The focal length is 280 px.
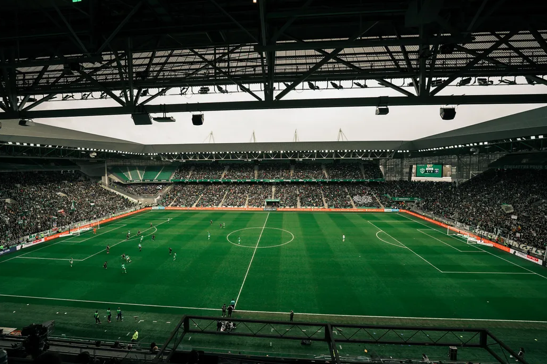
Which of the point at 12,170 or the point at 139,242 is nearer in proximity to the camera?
the point at 139,242

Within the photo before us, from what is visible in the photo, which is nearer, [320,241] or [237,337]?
[237,337]

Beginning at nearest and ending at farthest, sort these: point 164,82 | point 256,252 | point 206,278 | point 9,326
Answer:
point 164,82, point 9,326, point 206,278, point 256,252

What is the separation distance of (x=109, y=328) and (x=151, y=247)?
1566 cm

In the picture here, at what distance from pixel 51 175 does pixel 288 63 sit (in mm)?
57822

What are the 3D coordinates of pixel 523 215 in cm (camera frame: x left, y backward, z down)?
(-3081, -3500, 410)

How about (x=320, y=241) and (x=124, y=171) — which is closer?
(x=320, y=241)

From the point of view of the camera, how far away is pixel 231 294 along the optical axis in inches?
775

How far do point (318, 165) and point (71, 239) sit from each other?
52.0 m

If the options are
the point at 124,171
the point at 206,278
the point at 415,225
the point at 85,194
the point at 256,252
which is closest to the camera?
the point at 206,278

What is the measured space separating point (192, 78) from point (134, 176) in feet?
216

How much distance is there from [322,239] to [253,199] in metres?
28.3

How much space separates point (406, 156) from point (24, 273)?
6549 centimetres

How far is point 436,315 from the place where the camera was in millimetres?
17069

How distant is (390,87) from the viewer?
28.3ft

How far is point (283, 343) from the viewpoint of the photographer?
14584 millimetres

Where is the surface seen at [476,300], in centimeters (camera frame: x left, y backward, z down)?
(-1360, -1906, 799)

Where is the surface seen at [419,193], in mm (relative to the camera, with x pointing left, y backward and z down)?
(-29726, -57272, 2361)

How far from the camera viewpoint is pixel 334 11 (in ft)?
18.1

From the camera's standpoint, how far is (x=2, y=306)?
17772 mm

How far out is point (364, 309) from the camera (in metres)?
17.8

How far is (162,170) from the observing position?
2786 inches

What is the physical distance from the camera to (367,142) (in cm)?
5769
